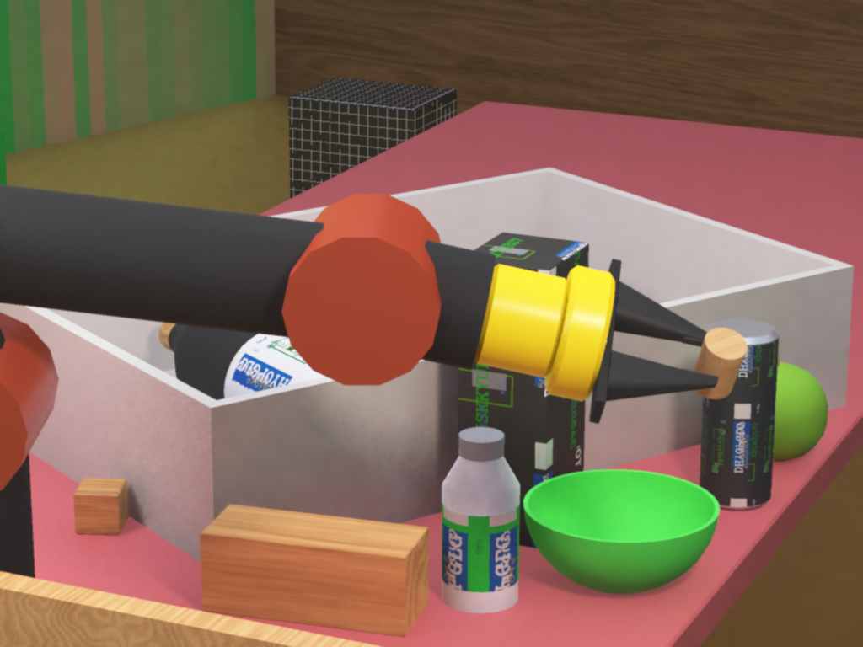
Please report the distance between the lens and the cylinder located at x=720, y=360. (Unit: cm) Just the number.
142
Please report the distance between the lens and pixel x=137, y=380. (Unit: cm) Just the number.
173
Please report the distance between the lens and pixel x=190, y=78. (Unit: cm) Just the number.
598
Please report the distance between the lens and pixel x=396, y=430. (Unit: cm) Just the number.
175
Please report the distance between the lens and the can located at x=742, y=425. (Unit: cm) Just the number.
177
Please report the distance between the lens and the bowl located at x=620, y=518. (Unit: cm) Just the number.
172
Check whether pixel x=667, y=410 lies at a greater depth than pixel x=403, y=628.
yep
